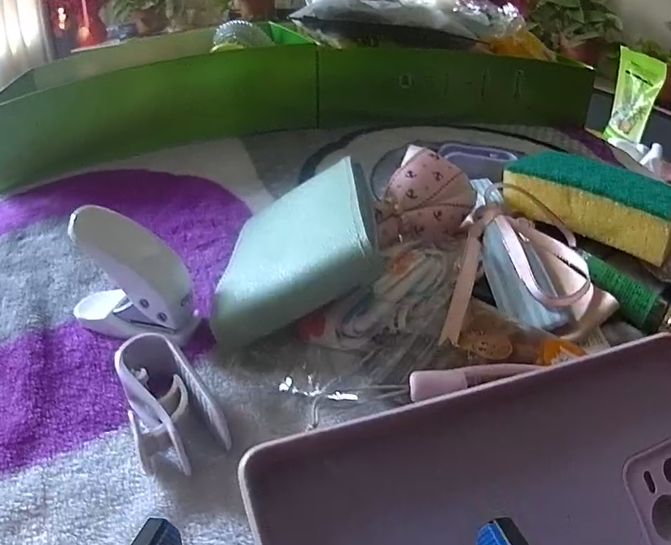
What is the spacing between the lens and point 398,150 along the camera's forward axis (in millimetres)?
345

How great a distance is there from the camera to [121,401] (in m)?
0.16

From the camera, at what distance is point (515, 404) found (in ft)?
0.46

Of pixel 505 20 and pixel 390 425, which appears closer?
pixel 390 425

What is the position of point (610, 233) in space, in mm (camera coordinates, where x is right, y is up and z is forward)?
(135, 26, 222)

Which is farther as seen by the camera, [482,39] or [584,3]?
[584,3]

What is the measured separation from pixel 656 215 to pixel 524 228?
6.8 cm

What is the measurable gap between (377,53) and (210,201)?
18.4cm

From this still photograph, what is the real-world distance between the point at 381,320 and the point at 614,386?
85 mm

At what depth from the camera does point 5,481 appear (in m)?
0.13

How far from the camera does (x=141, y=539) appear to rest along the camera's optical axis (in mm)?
85

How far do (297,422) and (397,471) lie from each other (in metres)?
0.04

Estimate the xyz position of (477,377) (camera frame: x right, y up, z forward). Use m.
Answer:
(0.046, -0.033, 0.154)

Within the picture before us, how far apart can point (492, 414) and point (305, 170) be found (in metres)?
0.22

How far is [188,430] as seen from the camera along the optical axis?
145mm

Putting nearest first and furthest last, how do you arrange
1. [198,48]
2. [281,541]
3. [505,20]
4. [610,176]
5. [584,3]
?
1. [281,541]
2. [610,176]
3. [505,20]
4. [198,48]
5. [584,3]

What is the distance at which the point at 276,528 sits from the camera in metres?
0.11

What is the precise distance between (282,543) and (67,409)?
0.318 feet

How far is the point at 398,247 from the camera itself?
0.670 feet

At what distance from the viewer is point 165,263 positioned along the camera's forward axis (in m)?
0.18

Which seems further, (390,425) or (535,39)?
(535,39)

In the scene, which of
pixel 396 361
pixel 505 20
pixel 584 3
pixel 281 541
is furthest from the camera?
pixel 584 3

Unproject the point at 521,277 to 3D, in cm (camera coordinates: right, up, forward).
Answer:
(7.5, 0.0, 19.4)
